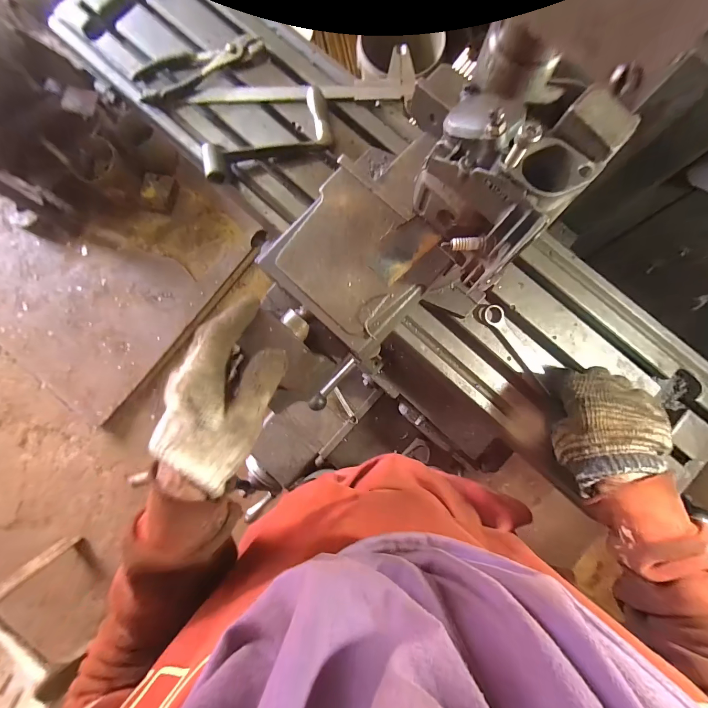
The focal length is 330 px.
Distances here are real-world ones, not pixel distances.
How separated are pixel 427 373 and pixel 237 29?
59.2 cm

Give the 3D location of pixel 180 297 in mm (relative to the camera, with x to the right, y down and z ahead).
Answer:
(-702, -231, 1338)

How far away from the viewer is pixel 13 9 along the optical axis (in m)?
1.194

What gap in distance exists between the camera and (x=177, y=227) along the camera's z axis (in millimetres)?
1336

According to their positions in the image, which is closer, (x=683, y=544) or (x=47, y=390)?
(x=683, y=544)

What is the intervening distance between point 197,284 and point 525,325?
4.139ft

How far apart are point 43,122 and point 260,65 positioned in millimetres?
1273

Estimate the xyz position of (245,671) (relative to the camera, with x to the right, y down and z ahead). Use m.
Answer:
(-0.053, 0.156, 0.162)

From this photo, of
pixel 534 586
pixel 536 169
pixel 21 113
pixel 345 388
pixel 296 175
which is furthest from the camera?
pixel 21 113

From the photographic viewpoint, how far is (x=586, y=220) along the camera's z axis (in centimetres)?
57.7

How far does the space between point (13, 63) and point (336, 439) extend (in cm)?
162.6

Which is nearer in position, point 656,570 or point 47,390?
point 656,570

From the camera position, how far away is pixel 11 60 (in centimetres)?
107.6

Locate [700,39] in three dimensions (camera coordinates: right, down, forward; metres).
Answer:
(0.352, -0.320, 0.335)

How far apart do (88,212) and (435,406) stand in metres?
1.468

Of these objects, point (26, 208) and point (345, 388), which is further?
point (26, 208)

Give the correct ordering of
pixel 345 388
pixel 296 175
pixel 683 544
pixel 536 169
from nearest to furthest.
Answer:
pixel 536 169, pixel 683 544, pixel 296 175, pixel 345 388

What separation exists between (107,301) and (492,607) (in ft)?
5.070

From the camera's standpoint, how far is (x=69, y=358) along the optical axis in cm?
125.4

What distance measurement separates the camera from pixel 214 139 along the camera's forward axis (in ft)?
1.590

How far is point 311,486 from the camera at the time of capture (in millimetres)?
426

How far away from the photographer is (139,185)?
4.088 ft

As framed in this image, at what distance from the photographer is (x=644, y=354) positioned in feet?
1.427
